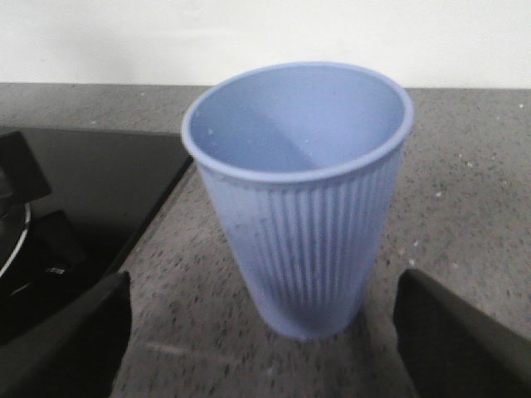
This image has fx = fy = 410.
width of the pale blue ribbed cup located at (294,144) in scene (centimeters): 6.9
